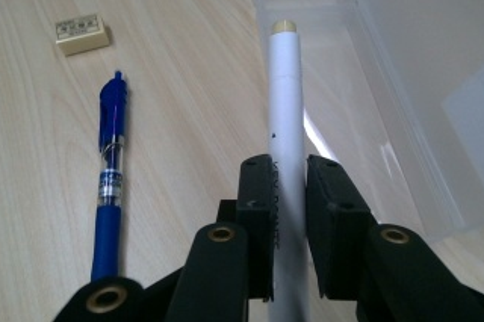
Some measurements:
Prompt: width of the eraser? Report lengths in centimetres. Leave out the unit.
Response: 3

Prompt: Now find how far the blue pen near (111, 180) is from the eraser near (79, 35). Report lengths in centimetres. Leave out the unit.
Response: 12

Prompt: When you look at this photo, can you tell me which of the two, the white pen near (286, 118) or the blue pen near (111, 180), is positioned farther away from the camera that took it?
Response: blue pen

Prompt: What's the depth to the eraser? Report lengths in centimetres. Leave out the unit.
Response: 22

